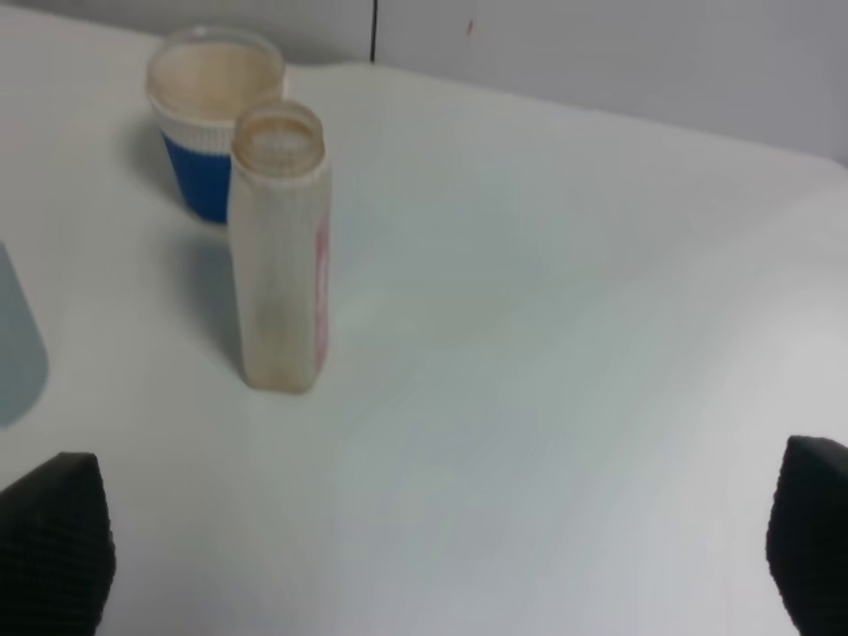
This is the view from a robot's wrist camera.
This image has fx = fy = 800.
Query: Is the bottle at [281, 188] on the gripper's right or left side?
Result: My answer: left.
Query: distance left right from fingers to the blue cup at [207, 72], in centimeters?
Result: My estimate is 12.9 centimeters to the left.
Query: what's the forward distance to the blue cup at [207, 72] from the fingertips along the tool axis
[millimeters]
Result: Approximately 396 millimeters.
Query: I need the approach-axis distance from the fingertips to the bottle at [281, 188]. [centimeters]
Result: 22.6 centimeters more.
